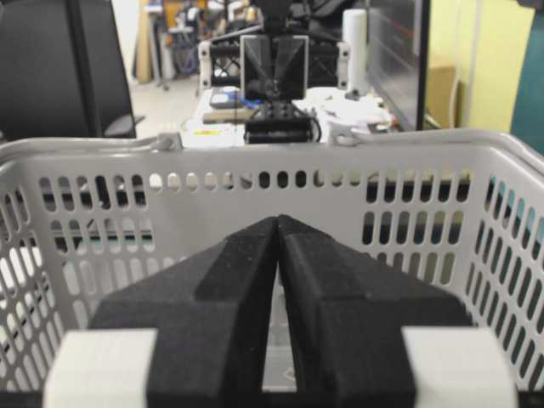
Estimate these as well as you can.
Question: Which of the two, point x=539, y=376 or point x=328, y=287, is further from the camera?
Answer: point x=539, y=376

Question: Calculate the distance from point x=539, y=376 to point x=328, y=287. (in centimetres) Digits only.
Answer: 27.8

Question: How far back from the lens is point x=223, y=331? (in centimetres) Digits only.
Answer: 7.8

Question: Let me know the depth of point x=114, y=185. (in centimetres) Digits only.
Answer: 39.4

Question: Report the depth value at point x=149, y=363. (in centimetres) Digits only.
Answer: 7.3

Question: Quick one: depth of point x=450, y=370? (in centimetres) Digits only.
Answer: 7.0

